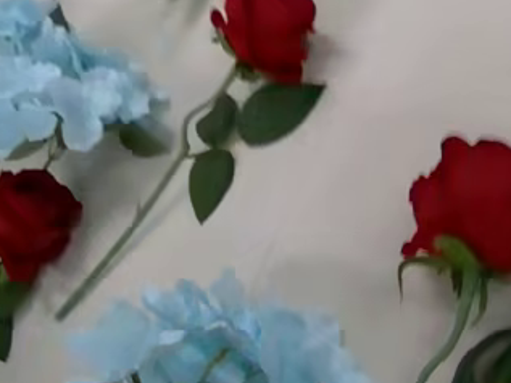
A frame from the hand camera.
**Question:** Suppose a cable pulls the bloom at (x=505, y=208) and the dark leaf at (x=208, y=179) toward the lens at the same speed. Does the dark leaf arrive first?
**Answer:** No.

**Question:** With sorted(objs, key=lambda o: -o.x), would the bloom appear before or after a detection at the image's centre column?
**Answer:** Before.

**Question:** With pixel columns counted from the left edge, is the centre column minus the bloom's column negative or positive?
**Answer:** Negative.

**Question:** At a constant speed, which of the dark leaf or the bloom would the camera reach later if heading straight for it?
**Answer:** The dark leaf.

